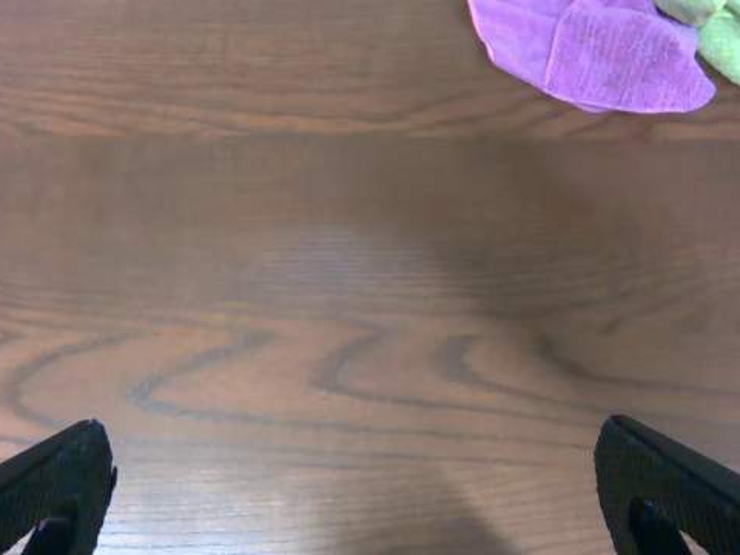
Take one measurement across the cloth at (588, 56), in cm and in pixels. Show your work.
True size ≈ 16.1 cm
Opposite edges: (491, 56), (692, 56)
Apparent size = 692 - 491 = 201 px
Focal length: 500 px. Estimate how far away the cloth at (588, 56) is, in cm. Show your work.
Distance = focal length × true size / apparent size = 500 × 16.1 / 201 = 40.0 cm
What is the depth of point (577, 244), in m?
0.41
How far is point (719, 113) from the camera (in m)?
0.46
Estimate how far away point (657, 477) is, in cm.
7.7
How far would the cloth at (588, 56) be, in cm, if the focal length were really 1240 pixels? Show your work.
Distance = focal length × true size / apparent size = 1240 × 16.1 / 201 = 99.3 cm
